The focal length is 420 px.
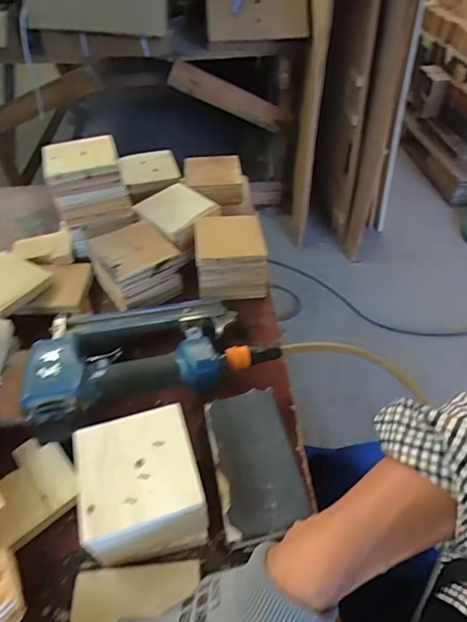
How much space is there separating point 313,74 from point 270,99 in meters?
0.223

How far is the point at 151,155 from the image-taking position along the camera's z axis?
667 millimetres

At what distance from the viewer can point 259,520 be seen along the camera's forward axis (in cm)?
36.8

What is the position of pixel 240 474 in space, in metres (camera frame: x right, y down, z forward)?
(0.006, 0.153, 0.390)

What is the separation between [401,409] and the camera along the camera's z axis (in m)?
0.322

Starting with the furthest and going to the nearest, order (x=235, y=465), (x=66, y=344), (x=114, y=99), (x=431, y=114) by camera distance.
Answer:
(x=431, y=114) → (x=114, y=99) → (x=66, y=344) → (x=235, y=465)

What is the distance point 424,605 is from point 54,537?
356 millimetres

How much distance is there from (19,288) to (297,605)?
458 millimetres

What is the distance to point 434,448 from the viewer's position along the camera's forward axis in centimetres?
29.0

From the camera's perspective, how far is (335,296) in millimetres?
1458

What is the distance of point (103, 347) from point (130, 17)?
1.020 m

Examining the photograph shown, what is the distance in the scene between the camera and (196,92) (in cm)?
129.3

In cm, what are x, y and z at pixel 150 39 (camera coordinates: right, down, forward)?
(-23.3, -76.6, 117.3)

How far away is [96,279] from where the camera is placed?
22.93 inches

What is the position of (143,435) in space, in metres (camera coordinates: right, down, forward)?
(-0.076, 0.106, 0.352)

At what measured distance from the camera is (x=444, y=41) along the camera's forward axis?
86.27 inches

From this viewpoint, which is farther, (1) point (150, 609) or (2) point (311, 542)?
(1) point (150, 609)

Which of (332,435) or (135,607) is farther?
(332,435)

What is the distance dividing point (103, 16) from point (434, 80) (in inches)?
66.70

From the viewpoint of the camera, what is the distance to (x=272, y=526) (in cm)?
36.4

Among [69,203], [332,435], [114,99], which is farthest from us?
[114,99]

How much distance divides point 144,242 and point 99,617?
0.399m
